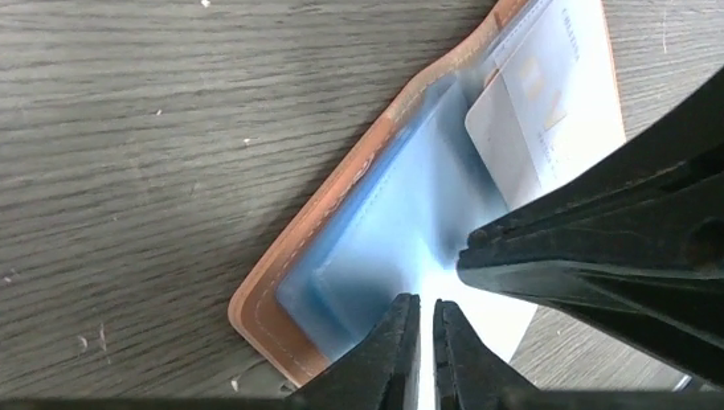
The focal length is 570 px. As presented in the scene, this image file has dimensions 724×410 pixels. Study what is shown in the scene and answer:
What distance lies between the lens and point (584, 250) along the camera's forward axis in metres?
0.115

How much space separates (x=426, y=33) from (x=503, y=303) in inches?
3.42

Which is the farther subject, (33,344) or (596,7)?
(596,7)

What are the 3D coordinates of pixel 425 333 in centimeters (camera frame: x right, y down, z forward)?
(1.8, 3.5, 15.4)

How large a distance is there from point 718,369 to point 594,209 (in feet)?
0.170

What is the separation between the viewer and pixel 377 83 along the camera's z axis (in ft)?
0.451

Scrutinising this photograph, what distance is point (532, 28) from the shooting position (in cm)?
15.2

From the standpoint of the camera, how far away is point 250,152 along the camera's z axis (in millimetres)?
119

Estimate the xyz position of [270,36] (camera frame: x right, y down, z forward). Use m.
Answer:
(-0.017, -0.033, 0.116)

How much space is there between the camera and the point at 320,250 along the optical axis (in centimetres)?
12.9

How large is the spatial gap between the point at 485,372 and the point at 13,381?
0.253 feet

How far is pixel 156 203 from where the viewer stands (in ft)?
0.356

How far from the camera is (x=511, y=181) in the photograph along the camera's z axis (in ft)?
0.535

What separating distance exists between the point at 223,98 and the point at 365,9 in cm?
4.0

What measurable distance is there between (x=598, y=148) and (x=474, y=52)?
0.220ft

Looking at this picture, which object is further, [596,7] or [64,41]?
[596,7]

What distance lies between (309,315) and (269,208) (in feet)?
0.084

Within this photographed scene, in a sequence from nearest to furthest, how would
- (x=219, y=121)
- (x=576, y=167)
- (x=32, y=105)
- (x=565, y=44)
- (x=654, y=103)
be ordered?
(x=32, y=105), (x=219, y=121), (x=565, y=44), (x=576, y=167), (x=654, y=103)

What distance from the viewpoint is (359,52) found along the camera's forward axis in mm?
131

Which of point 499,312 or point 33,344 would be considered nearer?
point 33,344

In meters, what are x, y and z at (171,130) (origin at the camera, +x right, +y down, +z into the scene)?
(-0.033, -0.013, 0.108)

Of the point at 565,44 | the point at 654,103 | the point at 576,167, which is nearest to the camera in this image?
the point at 565,44

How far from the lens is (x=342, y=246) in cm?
13.1
